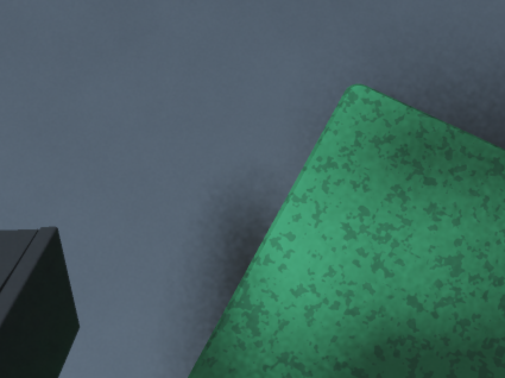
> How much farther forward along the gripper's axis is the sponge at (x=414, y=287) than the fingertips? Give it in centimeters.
5.1 cm along the approach axis.
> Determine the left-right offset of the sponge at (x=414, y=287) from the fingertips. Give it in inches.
0.4 in to the right to line up with the sponge at (x=414, y=287).
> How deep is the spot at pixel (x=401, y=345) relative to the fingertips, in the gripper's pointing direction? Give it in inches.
1.6 in in the pointing direction.
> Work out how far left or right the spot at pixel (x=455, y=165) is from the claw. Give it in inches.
Close to 0.8 in to the right.
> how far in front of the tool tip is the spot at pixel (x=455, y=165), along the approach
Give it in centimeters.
I'd say 7.2 cm.
